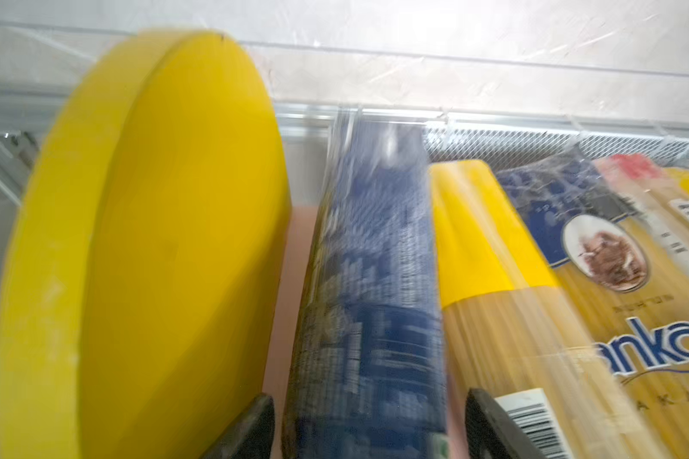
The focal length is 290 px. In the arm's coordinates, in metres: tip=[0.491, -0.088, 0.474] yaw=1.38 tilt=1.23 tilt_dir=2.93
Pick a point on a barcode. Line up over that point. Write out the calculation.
Barcode: at (527, 407)
Going straight down, the gripper lands at: (368, 411)
Gap right in the image ≈ 0.069 m
Gap up in the image ≈ 0.009 m
Image right, in the arm's axes = (cos(yaw), sin(yaw)) = (cos(1.38), sin(1.38)) = (0.190, 0.982)
Image up, in the arm's axes = (-sin(yaw), cos(yaw)) = (-0.982, 0.190)
Move = gap right * image right + gap up * image up = 0.069 * (0.190, 0.982) + 0.009 * (-0.982, 0.190) = (0.004, 0.069) m
New position = tip + move = (0.491, -0.088) + (0.004, 0.069) = (0.495, -0.019) m
Distance to move = sqrt(0.004^2 + 0.069^2) = 0.069 m
Lined up already (within 0.02 m)? 0.069 >= 0.02, so no
